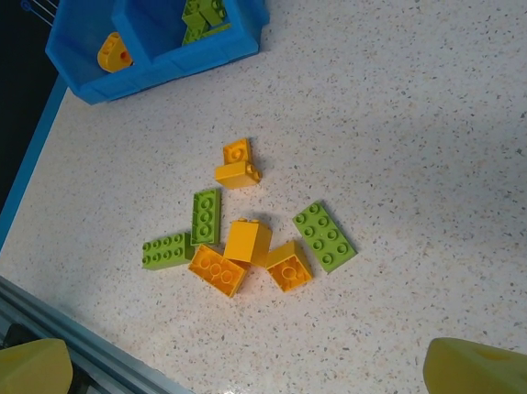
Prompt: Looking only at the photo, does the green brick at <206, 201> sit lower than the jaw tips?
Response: No

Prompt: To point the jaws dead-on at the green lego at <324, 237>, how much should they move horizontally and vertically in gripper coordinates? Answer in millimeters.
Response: Right 75 mm, down 86 mm

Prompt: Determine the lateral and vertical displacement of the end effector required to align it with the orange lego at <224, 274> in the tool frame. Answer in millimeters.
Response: Left 19 mm, down 135 mm

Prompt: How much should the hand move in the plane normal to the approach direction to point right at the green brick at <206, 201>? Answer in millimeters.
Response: Left 43 mm, down 89 mm

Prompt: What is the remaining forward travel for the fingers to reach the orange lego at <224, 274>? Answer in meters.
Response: 0.235 m

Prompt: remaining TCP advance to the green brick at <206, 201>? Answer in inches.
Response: 12.5 in

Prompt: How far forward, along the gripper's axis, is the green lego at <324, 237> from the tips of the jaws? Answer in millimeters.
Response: 224 mm

